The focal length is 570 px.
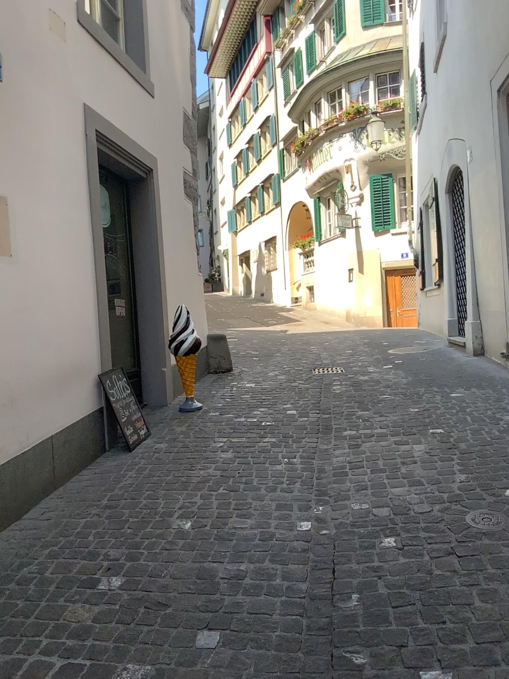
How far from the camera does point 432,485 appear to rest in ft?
10.1

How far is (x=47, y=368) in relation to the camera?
346 cm

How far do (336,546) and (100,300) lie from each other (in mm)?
2537

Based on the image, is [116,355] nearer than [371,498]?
No

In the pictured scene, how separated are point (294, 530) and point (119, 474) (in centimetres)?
136

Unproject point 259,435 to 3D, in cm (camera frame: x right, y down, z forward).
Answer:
(3, 73, 423)

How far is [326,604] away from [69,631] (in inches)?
38.0

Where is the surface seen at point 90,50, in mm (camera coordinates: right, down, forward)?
(-1232, -2137, 4215)

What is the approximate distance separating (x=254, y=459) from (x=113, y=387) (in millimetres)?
1234

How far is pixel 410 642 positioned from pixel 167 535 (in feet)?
4.18

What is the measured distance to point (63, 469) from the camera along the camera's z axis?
355 centimetres

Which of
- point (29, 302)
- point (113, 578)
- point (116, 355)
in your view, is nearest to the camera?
point (113, 578)

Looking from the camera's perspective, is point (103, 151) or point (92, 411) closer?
point (92, 411)

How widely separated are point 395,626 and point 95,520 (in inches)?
65.3

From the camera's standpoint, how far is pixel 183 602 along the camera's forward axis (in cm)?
222

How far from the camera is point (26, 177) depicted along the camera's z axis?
131 inches

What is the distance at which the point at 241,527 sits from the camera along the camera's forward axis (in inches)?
109

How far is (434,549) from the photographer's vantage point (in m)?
2.43

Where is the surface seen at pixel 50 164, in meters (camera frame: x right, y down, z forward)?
(-1.29, -1.09, 3.57)

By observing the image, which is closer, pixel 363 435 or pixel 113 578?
pixel 113 578

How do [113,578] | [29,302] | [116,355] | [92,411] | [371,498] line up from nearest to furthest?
[113,578] < [371,498] < [29,302] < [92,411] < [116,355]

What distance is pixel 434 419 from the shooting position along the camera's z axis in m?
4.23

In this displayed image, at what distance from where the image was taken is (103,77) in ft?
14.7
